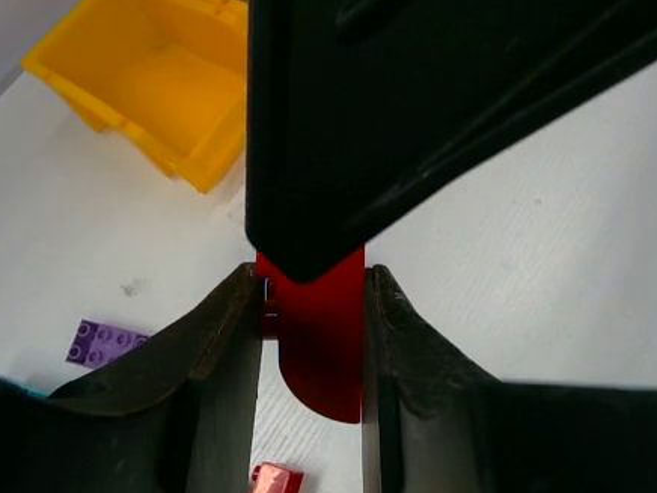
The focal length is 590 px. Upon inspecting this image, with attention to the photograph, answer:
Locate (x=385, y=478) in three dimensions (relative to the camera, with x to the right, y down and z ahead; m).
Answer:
(0.007, 0.030, 0.077)

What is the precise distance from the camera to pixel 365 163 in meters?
0.076

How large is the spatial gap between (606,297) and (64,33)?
447 mm

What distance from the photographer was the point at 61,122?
526 millimetres

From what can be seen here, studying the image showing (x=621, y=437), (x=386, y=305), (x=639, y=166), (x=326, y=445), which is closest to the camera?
(x=621, y=437)

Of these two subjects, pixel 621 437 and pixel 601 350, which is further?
pixel 601 350

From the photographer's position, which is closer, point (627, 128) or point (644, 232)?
point (644, 232)

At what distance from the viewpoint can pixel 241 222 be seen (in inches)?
17.79

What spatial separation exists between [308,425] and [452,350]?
1.022ft

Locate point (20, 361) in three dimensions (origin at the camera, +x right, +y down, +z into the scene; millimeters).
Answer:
(-232, 86, 445)

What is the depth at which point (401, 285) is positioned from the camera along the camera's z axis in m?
0.408

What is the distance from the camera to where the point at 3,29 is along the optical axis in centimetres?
56.0

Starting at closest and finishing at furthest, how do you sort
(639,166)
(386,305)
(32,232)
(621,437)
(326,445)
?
(621,437) → (386,305) → (326,445) → (639,166) → (32,232)

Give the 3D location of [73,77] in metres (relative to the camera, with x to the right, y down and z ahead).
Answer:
(-0.214, -0.141, 0.483)

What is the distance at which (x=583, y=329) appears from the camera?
373mm

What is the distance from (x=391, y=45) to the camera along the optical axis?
6.8 centimetres

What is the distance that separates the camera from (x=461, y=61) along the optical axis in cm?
6.8

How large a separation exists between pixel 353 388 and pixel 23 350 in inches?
15.49

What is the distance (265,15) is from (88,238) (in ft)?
1.469

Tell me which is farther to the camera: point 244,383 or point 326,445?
point 326,445

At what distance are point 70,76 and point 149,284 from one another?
191 millimetres

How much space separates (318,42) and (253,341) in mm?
82

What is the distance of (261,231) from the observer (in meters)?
0.083
